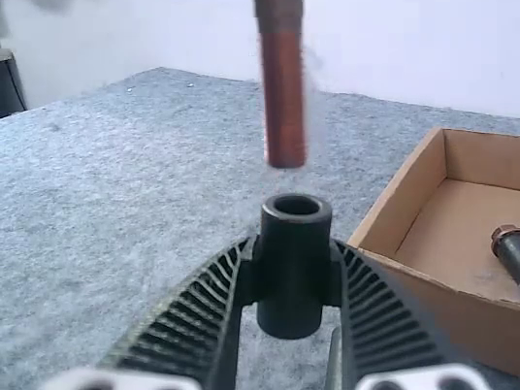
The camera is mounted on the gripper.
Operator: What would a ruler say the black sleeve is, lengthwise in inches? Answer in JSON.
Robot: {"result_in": 1.5}
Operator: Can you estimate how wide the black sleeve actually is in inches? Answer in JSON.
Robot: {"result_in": 0.8}
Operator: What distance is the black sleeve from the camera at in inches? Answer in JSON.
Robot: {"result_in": 4.3}
